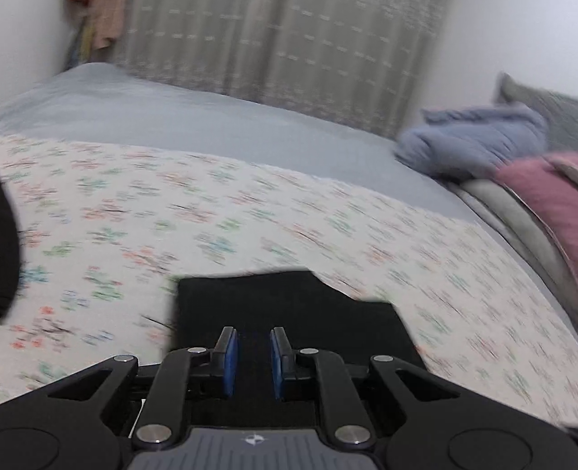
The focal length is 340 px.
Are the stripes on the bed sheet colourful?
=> It has flowers, not stripes
Measured from the camera, is point x=335, y=80 farther than point x=230, y=102? True or false?
=> True
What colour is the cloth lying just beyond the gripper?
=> Black or very dark
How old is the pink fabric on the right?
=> Can't tell from the photo
What depth would a depth sensor at the camera report for the spot at x=477, y=139?
=> That's 99.6 centimeters.
